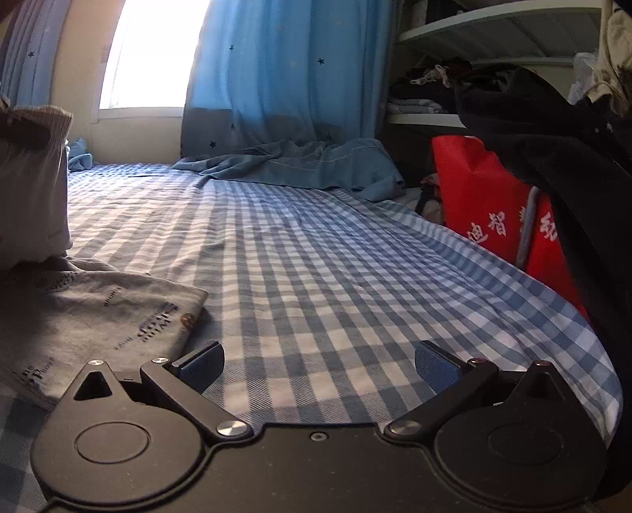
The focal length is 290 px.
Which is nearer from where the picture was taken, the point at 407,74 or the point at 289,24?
the point at 289,24

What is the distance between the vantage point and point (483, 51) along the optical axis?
963 millimetres

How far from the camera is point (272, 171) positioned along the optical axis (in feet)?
3.52

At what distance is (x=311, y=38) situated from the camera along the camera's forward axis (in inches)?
43.83

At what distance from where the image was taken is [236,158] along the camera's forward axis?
3.413 feet

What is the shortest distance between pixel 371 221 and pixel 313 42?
112.7 centimetres

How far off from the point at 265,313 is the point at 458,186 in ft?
1.60

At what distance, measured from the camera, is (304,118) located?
130.2 centimetres

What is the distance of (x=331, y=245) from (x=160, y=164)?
1127 mm

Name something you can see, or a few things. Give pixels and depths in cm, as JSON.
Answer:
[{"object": "blue-and-white checked bed sheet", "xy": [336, 257], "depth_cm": 44.5}, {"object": "red bag", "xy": [494, 205], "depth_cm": 47.4}, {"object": "pants", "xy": [99, 312], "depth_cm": 19.8}]

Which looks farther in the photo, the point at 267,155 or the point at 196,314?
the point at 267,155

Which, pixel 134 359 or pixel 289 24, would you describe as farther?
pixel 289 24

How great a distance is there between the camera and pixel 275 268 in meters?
0.37

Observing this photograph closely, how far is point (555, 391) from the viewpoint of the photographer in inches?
2.40

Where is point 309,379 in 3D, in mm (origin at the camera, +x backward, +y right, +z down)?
(-201, -8, 76)

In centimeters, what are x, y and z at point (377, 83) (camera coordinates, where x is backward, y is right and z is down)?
(-116.5, 27.1, -88.1)

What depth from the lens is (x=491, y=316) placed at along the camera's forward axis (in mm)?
310

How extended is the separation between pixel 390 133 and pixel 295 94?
1.678 feet
